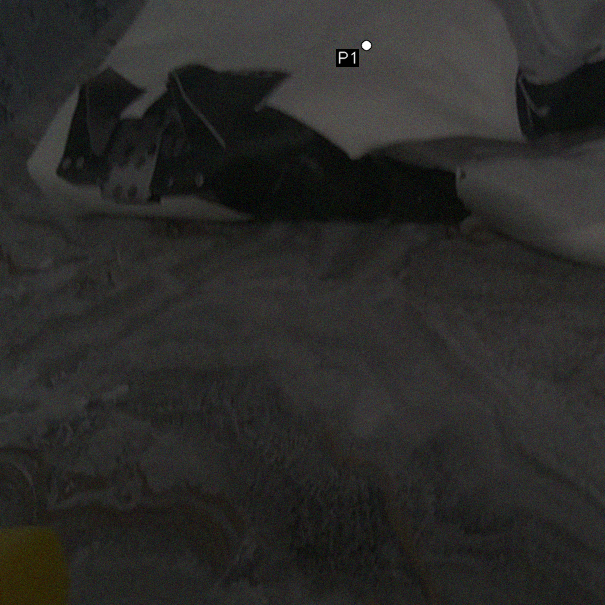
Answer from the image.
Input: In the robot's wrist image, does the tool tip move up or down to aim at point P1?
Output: up
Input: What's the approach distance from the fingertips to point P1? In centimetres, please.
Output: 16.6cm
